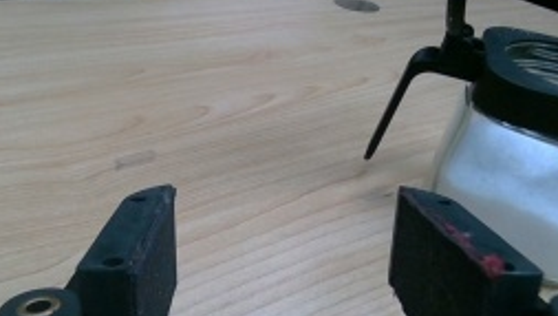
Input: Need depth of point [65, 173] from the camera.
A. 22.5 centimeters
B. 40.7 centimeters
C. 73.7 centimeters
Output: A
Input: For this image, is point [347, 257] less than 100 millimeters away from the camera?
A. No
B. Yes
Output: A
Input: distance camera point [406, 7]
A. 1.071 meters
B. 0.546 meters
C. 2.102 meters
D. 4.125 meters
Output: B
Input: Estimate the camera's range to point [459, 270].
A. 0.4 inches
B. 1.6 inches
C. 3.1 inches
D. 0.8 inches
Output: C
